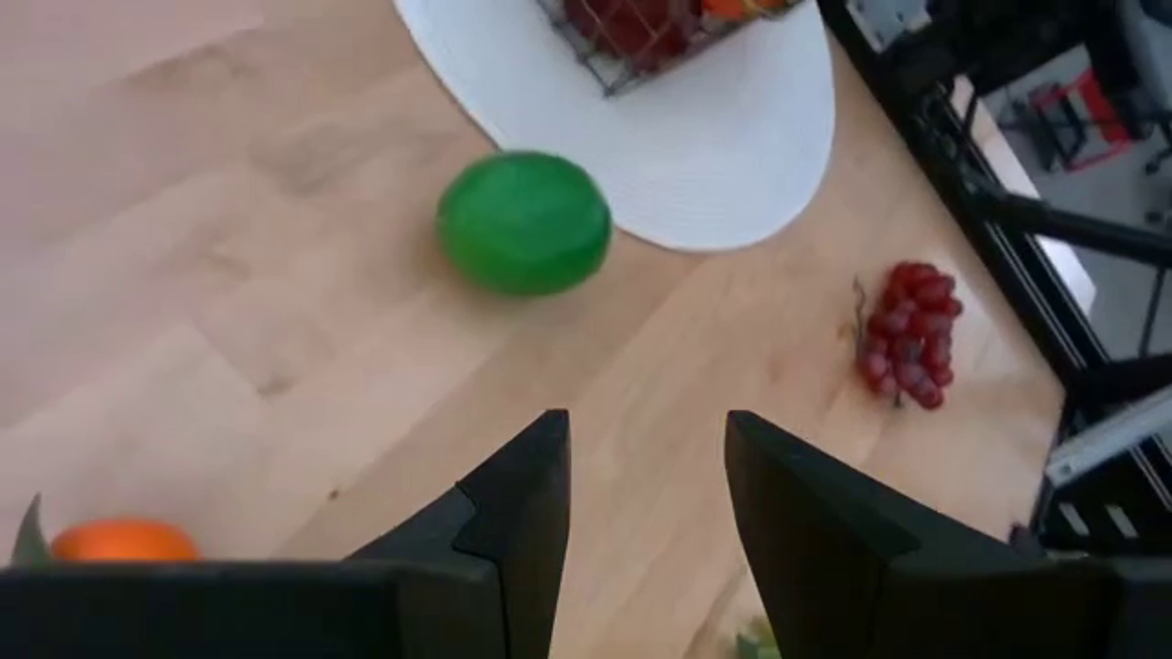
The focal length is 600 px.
How far is the green lime seen at (522, 204) located from the orange seen at (129, 539)? Measure in m. Just the number.
0.183
Judging by the image, how wide do you think the green lime seen at (522, 204) is? Measure in m. Just the number.
0.079
What's the distance from my viewpoint to the green lime seen at (522, 204)? Measure in m. Just the number.
0.257
